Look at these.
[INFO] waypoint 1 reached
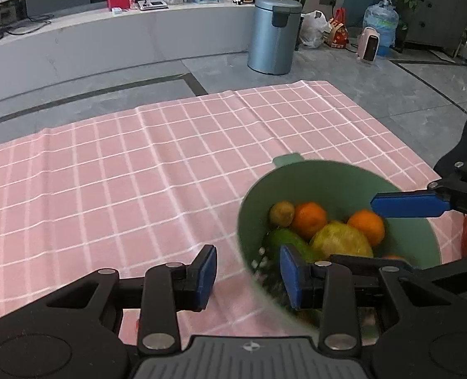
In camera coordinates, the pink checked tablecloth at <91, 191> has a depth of 14 inches.
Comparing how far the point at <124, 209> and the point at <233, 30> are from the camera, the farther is the point at <233, 30>.
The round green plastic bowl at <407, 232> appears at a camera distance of 11 inches.
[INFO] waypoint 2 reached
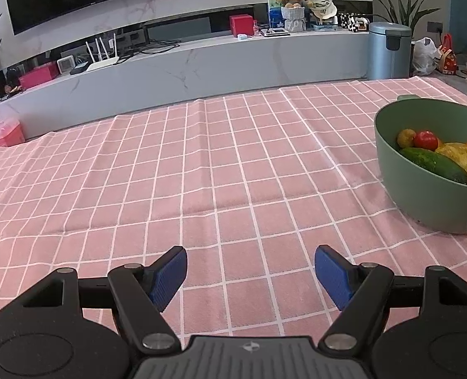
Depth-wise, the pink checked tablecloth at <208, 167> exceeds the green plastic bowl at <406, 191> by 6 inches.
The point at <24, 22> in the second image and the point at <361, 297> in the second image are 85 inches apart.
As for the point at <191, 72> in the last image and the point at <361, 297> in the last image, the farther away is the point at <191, 72> in the last image.
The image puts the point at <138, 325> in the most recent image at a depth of 3 inches.
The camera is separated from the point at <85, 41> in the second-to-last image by 51 inches.
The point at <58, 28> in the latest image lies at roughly 61 inches from the camera.
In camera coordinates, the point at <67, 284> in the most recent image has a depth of 3 inches.
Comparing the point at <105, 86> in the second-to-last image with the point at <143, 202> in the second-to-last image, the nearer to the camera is the point at <143, 202> in the second-to-last image.
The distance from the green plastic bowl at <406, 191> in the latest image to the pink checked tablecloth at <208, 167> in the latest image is 10 inches.
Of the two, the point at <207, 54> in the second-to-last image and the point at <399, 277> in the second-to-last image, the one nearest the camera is the point at <399, 277> in the second-to-last image.
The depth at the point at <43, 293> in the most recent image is 3 inches.
